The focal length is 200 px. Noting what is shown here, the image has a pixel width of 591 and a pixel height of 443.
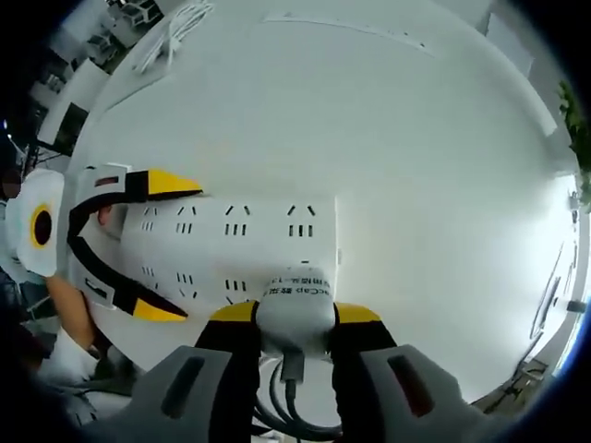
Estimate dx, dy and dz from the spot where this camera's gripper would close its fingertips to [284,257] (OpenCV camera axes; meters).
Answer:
(-0.018, -0.031, 0.000)

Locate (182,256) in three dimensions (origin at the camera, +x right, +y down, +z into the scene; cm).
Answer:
(-8.8, 2.8, 13.3)

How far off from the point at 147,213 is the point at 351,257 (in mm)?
188

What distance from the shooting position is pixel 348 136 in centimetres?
16.2

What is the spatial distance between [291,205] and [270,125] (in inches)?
3.41

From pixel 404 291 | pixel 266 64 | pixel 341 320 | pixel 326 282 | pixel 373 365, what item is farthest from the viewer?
pixel 266 64

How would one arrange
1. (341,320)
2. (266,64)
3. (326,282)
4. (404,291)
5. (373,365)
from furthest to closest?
(266,64) → (404,291) → (326,282) → (341,320) → (373,365)

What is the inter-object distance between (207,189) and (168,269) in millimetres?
80

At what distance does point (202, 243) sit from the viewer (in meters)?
0.133

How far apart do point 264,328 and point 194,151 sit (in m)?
0.175

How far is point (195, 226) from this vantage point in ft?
0.447

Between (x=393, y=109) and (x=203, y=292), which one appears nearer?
(x=203, y=292)

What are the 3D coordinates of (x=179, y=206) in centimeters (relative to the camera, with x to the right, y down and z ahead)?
(-9.7, -1.2, 14.3)

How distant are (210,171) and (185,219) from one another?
55mm

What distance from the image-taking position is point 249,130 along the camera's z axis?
169mm

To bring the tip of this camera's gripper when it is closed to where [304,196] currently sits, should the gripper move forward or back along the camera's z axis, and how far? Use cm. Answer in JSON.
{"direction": "forward", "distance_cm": 3.3}

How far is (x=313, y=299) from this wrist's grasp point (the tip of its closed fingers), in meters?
0.040

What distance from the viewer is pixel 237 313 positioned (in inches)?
3.49

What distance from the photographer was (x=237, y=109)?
0.173m

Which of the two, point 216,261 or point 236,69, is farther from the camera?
point 236,69

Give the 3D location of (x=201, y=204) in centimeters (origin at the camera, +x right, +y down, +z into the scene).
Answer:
(-7.5, -1.3, 14.3)

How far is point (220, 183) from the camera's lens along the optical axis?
0.167 metres

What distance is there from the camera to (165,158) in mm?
174

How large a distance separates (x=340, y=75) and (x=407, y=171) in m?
0.129

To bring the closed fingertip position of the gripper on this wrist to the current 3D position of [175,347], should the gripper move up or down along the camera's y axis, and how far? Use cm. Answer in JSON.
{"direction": "down", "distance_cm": 9.0}

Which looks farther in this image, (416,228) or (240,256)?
(416,228)

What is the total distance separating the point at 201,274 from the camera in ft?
0.434
